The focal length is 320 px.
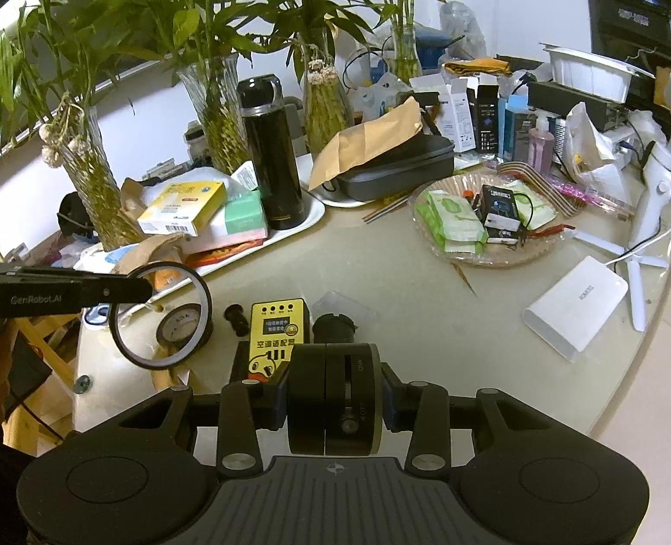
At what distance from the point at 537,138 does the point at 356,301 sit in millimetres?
479

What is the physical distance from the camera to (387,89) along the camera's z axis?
2.116 ft

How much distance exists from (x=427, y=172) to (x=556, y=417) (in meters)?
0.402

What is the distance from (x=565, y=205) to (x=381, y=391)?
500 millimetres

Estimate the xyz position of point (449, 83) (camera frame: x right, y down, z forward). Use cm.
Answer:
(23.2, -39.1, 55.3)

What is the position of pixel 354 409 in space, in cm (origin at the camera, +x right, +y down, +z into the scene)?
(0.6, 4.3, 9.5)

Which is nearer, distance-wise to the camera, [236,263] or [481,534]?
[481,534]

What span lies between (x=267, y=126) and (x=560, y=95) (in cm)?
61.0

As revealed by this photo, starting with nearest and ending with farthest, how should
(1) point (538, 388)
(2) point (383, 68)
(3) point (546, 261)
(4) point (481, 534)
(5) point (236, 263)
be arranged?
1. (4) point (481, 534)
2. (1) point (538, 388)
3. (3) point (546, 261)
4. (5) point (236, 263)
5. (2) point (383, 68)

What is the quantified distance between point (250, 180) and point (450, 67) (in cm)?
62.2

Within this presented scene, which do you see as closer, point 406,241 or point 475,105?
point 406,241

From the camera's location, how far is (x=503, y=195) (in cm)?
40.7

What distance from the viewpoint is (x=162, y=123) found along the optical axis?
0.858m

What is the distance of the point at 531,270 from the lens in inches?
14.00

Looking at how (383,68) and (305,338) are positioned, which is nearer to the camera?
(305,338)

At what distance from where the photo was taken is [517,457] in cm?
5.1

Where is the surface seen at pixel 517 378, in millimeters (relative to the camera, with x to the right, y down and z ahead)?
(170, 97, 255)

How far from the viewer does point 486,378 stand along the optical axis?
0.863 feet

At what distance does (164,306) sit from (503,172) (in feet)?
1.889

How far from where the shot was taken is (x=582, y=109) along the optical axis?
410 millimetres

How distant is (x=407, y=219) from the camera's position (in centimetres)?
48.3

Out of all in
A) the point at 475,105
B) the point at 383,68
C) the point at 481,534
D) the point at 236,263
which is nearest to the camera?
the point at 481,534

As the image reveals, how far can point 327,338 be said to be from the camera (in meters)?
0.281
